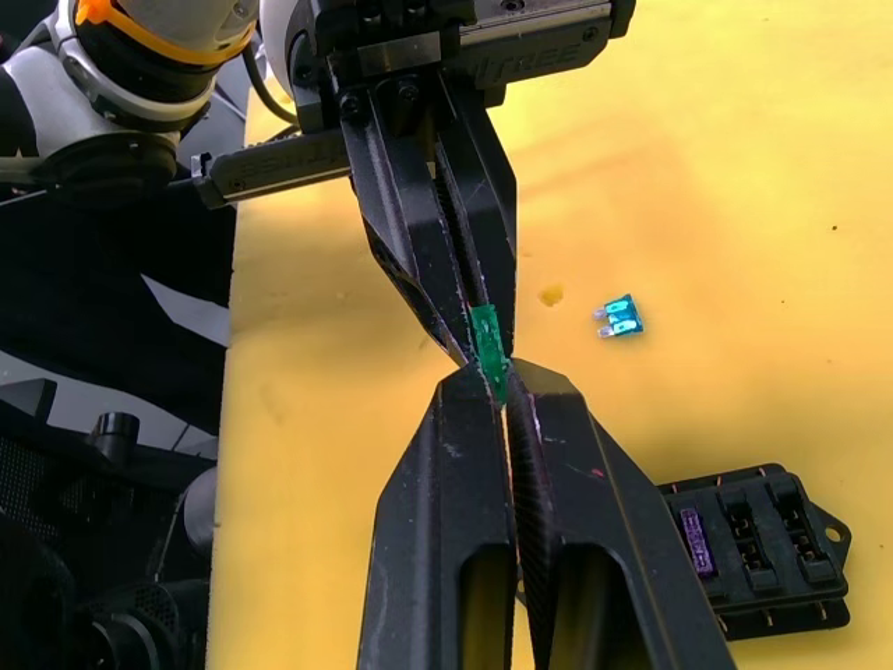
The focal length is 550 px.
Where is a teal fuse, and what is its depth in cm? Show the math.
Position in the image: (618, 320)
Opposite edges: (598, 325), (638, 312)
Span in pixels = sqrt((638 - 598)^2 + (325 - 312)^2) = 42 px
Real span: about 1.8 cm
Depth = focal length * real span / span in pixels = 550 * 1.8 / 42 = 23.6 cm
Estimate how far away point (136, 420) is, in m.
0.626
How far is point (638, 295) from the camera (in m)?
0.241
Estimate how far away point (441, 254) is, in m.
0.108
